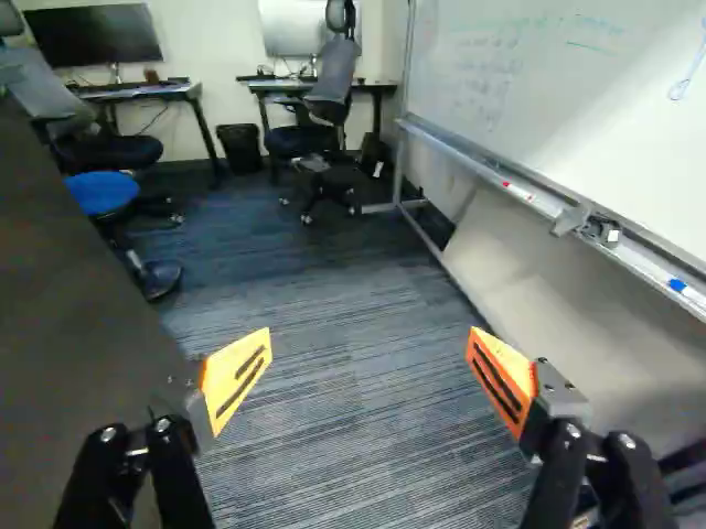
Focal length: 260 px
### Which is further into the scene, the surface at (404, 82) or the surface at (610, 306)? Reply in plain English.
That's the surface at (404, 82).

### Which object has the greater depth, the surface at (126, 503) or the surface at (243, 500)? Reply in plain English.
It's the surface at (243, 500).

### Does the whiteboard tray @ (530, 198) sit beyond the 170 cm mark from the camera?
Nope

